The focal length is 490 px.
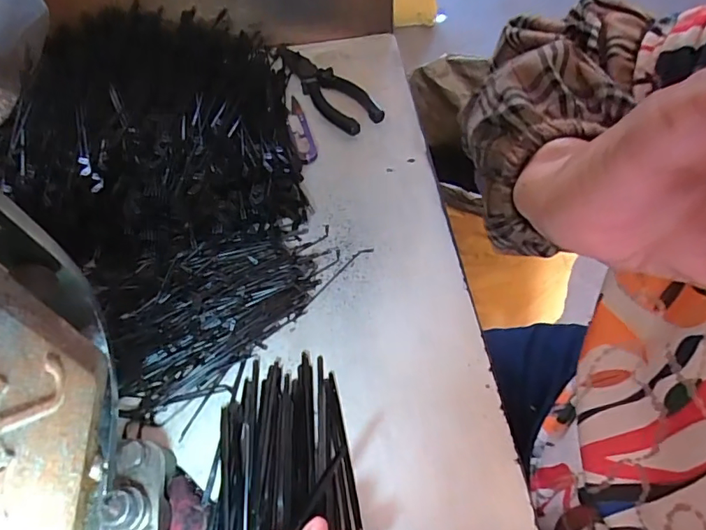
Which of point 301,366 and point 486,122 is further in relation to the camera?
point 301,366

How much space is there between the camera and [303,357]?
1.191 feet

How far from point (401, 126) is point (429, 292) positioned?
0.617 ft

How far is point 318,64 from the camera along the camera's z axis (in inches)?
21.28

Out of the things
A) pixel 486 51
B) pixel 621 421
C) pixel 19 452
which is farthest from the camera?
pixel 486 51

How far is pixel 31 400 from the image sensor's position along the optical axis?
15.0cm

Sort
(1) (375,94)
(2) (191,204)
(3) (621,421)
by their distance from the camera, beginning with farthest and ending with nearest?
1. (1) (375,94)
2. (2) (191,204)
3. (3) (621,421)

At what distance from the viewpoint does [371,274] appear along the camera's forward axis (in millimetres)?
398

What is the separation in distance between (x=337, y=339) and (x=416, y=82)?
59.3 centimetres

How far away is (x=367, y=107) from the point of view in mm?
491

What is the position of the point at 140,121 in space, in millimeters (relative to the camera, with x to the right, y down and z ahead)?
(-182, -123, 411)

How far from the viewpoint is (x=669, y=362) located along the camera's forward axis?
274 millimetres

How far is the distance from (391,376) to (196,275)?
17.2 centimetres

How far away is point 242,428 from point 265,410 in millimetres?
19

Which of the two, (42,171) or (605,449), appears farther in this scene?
(42,171)

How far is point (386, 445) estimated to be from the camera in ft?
1.070

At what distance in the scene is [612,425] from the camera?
0.314m

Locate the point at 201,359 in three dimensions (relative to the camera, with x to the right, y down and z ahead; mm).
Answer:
(-111, 69, 363)

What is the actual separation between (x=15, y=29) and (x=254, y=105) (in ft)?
0.780

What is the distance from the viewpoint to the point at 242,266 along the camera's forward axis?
0.400 m

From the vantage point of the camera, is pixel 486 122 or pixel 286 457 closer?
pixel 486 122

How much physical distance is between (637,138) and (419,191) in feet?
0.998

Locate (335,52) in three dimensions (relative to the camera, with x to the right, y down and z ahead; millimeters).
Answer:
(-21, -252, 571)
